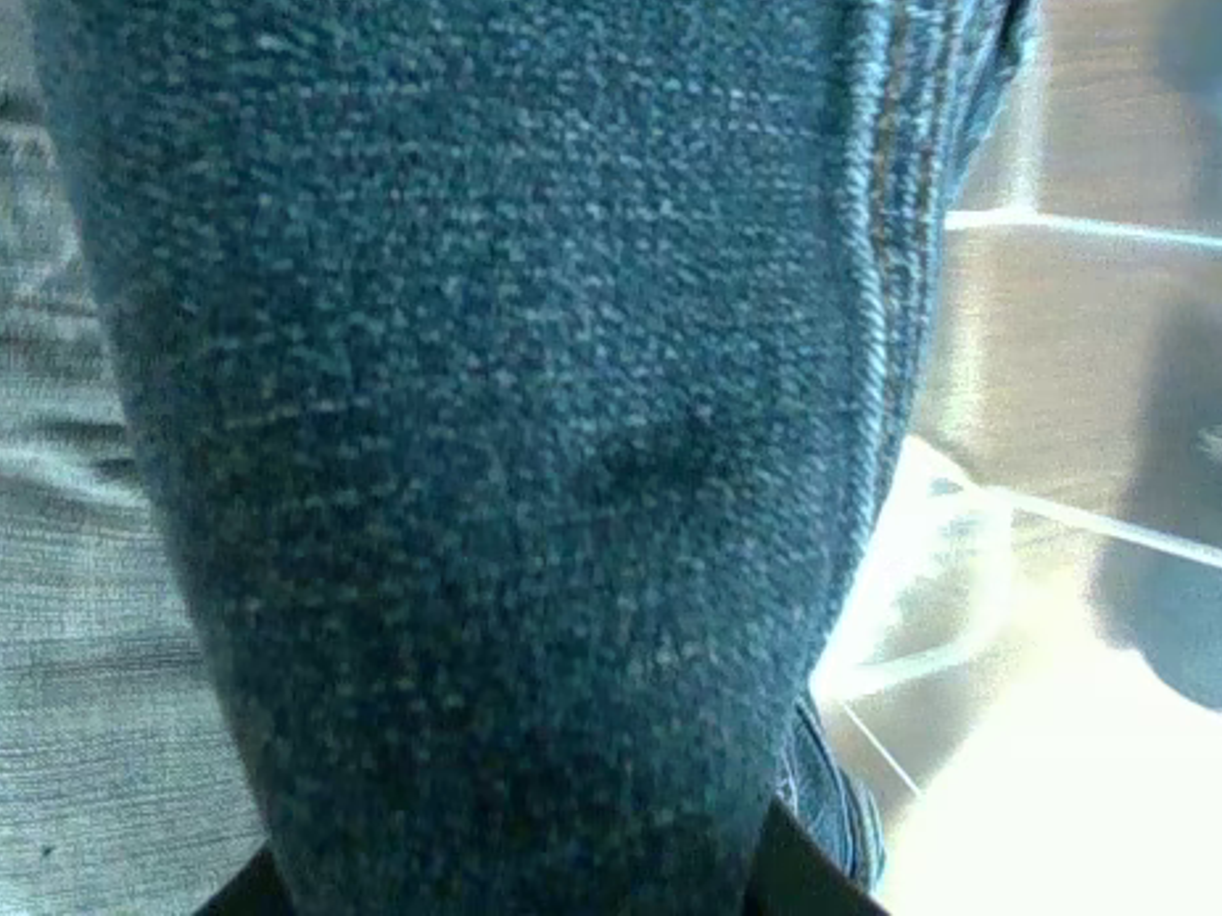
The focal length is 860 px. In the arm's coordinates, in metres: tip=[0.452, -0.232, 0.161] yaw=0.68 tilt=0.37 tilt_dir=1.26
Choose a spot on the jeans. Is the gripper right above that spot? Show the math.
Jeans: pixel (56, 782)
Where the gripper would land: (373, 421)
Offset right in the picture ~ -0.088 m
Offset up in the picture ~ -0.088 m
Picture right, in the arm's axes = (cos(yaw), sin(yaw)) = (cos(0.68), sin(0.68)) = (0.778, 0.629)
Picture up, in the arm's axes = (-sin(yaw), cos(yaw)) = (-0.629, 0.778)
Move = offset right * picture right + offset up * picture up = -0.088 * (0.778, 0.629) + (-0.088) * (-0.629, 0.778) = (-0.013, -0.124) m
New position = tip + move = (0.452, -0.232) + (-0.013, -0.124) = (0.439, -0.356) m
Length of the move = sqrt((-0.013)**2 + (-0.124)**2) = 0.125 m
Lined up (within 0.02 m)? 0.125 >= 0.02, so no
